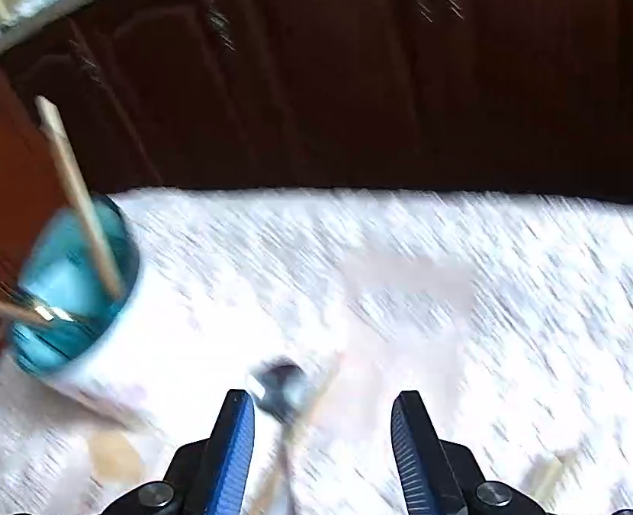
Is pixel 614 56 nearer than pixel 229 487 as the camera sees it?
No

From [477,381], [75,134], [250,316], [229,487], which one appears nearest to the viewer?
[229,487]

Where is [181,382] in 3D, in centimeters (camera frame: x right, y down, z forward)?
(-9.8, 9.0, 32.5)

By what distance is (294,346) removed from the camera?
0.35 metres

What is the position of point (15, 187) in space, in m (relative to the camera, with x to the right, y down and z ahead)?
(-0.904, -0.225, 1.202)

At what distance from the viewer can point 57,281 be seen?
1.063ft

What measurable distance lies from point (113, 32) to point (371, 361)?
38.94 inches

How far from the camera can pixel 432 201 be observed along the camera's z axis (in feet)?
1.11

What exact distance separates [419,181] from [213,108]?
1.630 feet

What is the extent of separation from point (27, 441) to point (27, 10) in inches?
44.78

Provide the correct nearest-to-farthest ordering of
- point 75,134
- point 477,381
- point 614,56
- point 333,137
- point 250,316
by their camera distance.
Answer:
point 477,381
point 250,316
point 614,56
point 333,137
point 75,134

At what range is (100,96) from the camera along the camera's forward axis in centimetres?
108.9

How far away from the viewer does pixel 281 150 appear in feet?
3.52

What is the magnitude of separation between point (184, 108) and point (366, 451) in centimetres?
97.4

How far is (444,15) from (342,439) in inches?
28.38

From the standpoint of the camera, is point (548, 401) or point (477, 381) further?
point (477, 381)

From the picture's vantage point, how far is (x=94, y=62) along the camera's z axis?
1006 mm

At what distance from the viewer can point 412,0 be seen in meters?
0.72

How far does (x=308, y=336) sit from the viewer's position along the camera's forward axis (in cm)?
34.9

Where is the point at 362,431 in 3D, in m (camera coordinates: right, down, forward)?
(0.030, 0.112, 0.289)

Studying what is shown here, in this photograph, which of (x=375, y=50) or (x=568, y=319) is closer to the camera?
(x=568, y=319)

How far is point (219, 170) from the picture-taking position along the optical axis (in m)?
1.18

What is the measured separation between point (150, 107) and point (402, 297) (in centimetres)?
97.6
